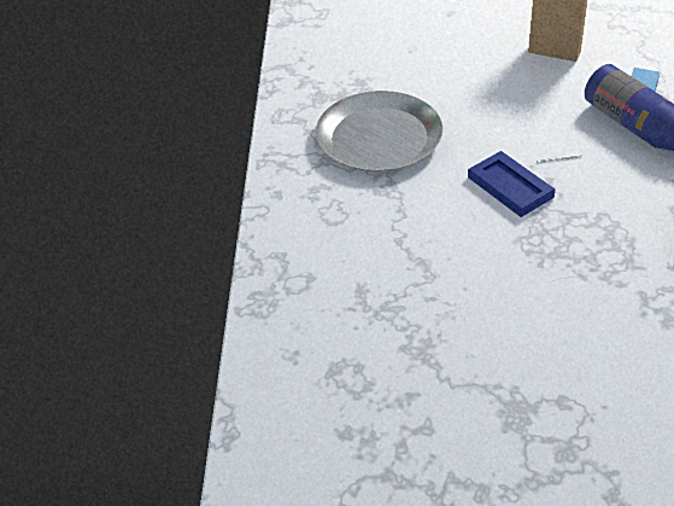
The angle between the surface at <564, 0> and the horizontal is 90°.
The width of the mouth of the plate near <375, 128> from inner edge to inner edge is 13.7 cm.
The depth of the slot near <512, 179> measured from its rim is 0.4 cm.
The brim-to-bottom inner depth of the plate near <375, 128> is 1.1 cm.
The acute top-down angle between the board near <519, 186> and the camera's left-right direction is 54°.
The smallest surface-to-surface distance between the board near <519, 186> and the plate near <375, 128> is 4.5 cm.
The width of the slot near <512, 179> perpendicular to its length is 2.3 cm.
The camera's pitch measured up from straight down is 45°.
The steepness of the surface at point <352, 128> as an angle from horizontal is 0°.
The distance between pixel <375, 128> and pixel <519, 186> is 18.2 cm.
